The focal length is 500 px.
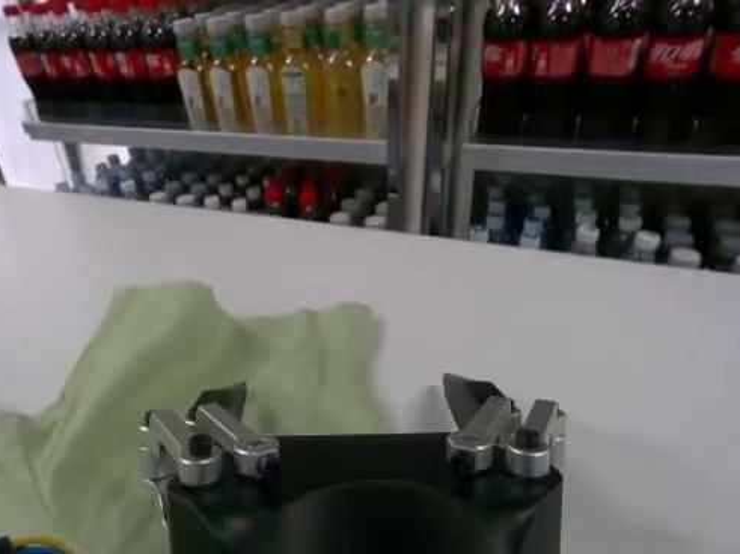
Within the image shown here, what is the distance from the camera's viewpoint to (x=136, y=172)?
3.950 ft

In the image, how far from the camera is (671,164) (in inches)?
27.56

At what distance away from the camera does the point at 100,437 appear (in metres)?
0.205

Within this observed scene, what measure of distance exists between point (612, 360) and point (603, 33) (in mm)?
586

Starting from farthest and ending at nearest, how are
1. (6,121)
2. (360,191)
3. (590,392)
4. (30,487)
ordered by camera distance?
(6,121)
(360,191)
(590,392)
(30,487)

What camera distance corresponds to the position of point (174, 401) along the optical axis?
0.752 feet

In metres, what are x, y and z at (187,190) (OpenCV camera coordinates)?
(-0.418, -0.198, 1.116)

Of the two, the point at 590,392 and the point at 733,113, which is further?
the point at 733,113

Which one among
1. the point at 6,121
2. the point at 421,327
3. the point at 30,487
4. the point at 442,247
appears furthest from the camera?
the point at 6,121

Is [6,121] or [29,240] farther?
[6,121]

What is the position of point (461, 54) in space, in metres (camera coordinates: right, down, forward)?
(0.133, -0.325, 0.744)

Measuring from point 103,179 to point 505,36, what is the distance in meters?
0.982

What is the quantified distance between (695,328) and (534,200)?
2.256 feet

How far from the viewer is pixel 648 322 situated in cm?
28.1

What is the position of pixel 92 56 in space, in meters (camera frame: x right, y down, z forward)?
(-0.546, -0.434, 0.944)

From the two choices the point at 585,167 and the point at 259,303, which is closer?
the point at 259,303

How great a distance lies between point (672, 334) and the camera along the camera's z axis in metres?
0.272

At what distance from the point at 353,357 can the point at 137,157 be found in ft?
3.962

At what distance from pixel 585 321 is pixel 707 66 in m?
0.571

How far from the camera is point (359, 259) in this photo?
0.350 metres

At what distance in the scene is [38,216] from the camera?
0.438 m

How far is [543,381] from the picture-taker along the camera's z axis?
245mm

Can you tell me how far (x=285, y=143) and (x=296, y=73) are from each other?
117 mm
